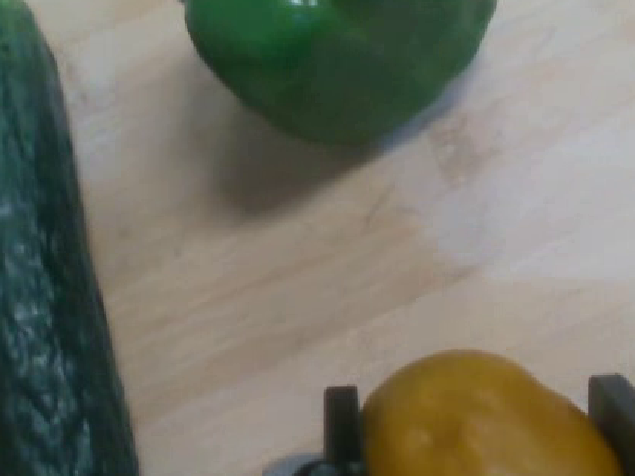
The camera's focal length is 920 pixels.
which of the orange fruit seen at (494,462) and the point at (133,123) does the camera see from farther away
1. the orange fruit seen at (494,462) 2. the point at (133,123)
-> 2
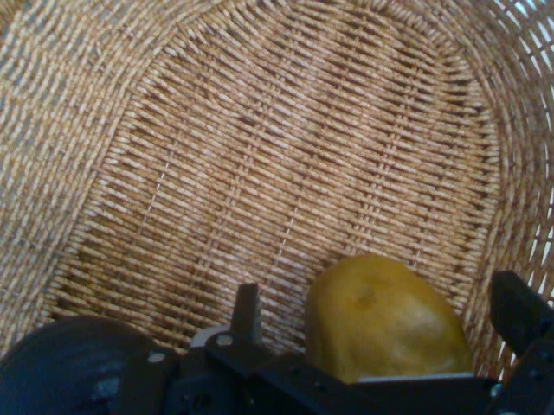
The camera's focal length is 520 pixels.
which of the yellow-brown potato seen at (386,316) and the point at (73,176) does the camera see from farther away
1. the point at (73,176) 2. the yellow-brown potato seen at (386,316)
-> 1
